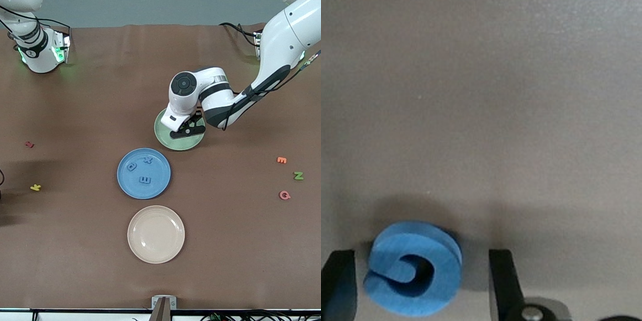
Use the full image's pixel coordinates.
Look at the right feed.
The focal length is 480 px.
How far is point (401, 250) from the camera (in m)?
0.151
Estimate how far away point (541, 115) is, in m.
0.146
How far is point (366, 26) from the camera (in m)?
0.138
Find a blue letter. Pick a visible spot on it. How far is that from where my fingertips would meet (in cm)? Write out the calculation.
Where the fingertips would meet: at (420, 275), depth: about 16.4 cm
Blue letter: at (413, 271), depth: about 15.3 cm
Ahead = object depth - fingertip depth = 15.3 - 16.4 = -1.1 cm
Right of the fingertips: about -0.2 cm
Down from the fingertips: about -0.6 cm
Straight-line distance = sqrt(ahead^2 + right^2 + down^2) = sqrt((-1.1)^2 + (-0.2)^2 + (-0.6)^2) = 1.3 cm
